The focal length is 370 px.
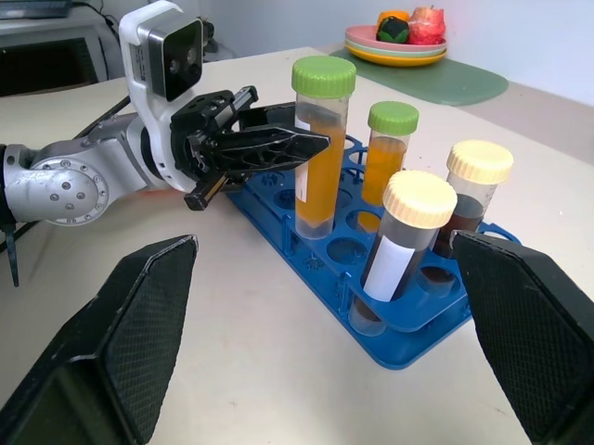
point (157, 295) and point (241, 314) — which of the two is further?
point (241, 314)

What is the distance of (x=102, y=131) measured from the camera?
0.885ft

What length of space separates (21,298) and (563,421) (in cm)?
32.3

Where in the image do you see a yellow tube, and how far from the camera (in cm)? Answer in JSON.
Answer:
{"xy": [321, 190], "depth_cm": 24.1}

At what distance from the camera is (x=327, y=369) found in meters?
0.231

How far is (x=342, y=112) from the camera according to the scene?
212 millimetres

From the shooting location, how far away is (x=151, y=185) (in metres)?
0.281

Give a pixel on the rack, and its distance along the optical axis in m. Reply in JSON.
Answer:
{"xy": [371, 307], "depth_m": 0.217}

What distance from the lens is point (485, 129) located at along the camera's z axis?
1.660ft

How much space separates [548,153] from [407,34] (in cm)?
36.9

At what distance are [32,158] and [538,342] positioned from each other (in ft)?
1.052

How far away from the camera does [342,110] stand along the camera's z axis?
21.0cm

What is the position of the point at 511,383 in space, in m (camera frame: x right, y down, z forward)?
(0.045, 0.033, 0.074)

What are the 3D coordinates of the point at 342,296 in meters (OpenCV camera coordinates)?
(0.033, 0.050, 0.245)

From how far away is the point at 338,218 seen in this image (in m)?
0.276

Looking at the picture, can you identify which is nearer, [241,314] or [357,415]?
[357,415]

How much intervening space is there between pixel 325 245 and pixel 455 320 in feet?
0.342

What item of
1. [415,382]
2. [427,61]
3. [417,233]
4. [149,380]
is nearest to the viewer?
[149,380]

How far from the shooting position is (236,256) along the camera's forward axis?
0.305 m
